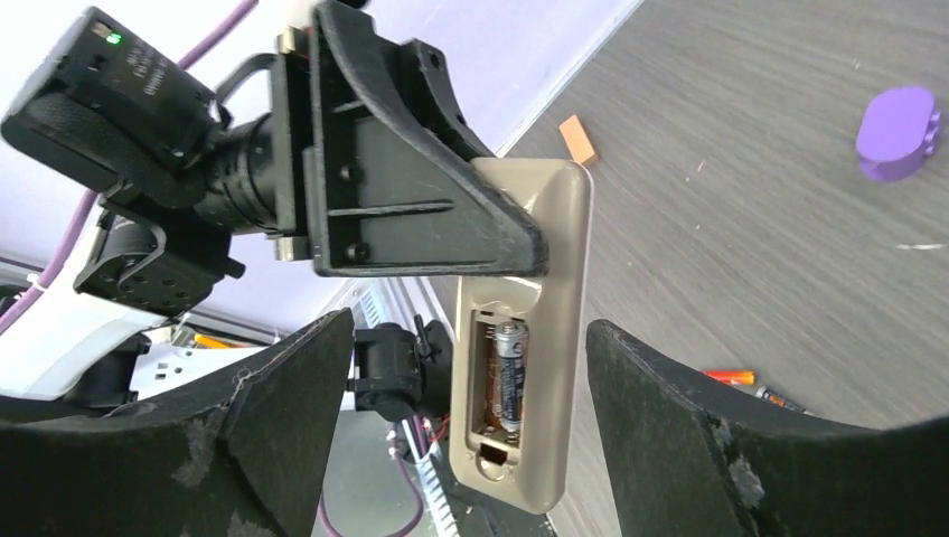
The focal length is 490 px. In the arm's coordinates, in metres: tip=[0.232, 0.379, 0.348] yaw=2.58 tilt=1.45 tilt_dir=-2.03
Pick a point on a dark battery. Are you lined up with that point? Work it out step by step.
Dark battery: pixel (510, 375)
Going straight down, the gripper lands at: (516, 349)
Error right in the picture ≈ -0.007 m
Error up in the picture ≈ -0.006 m
Picture right, in the arm's axes = (cos(yaw), sin(yaw)) = (cos(2.58), sin(2.58)) = (-0.846, 0.533)
Picture up, in the arm's axes = (-sin(yaw), cos(yaw)) = (-0.533, -0.846)
Move = error right · picture right + error up · picture up = -0.007 · (-0.846, 0.533) + (-0.006) · (-0.533, -0.846) = (0.009, 0.001) m
Target = tip + move = (0.232, 0.379) + (0.009, 0.001) = (0.241, 0.380) m
Distance to move = √(0.009² + 0.001²) = 0.009 m
Lined up (within 0.02 m)? 0.009 < 0.02, so yes
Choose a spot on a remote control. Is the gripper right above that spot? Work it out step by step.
Remote control: pixel (563, 269)
Going straight down, the gripper lands at: (516, 349)
Error right in the picture ≈ 0.025 m
Error up in the picture ≈ 0.020 m
Picture right, in the arm's axes = (cos(yaw), sin(yaw)) = (cos(2.58), sin(2.58)) = (-0.846, 0.533)
Picture up, in the arm's axes = (-sin(yaw), cos(yaw)) = (-0.533, -0.846)
Move = error right · picture right + error up · picture up = 0.025 · (-0.846, 0.533) + 0.020 · (-0.533, -0.846) = (-0.032, -0.004) m
Target = tip + move = (0.232, 0.379) + (-0.032, -0.004) = (0.200, 0.375) m
Distance to move = √((-0.032)² + (-0.004)²) = 0.032 m
Lined up (within 0.02 m)? 0.032 ≥ 0.02, so no
